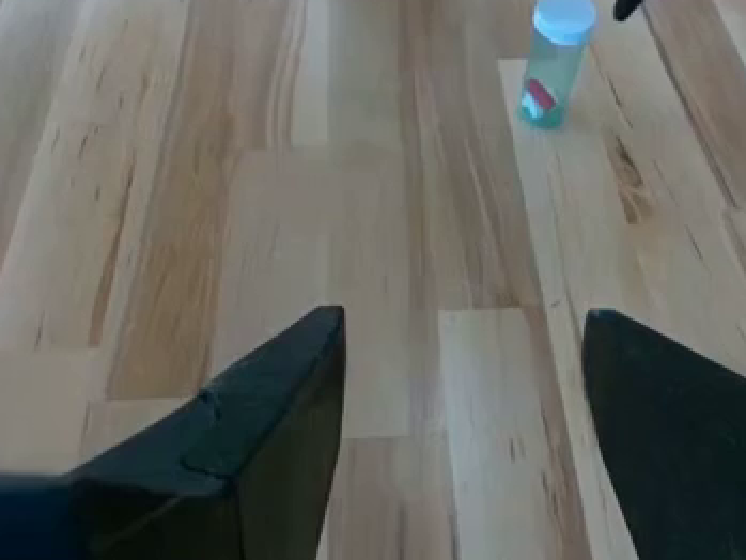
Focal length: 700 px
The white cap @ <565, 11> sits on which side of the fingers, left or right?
right
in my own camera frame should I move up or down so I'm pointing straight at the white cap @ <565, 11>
up
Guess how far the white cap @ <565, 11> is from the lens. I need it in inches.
11.5
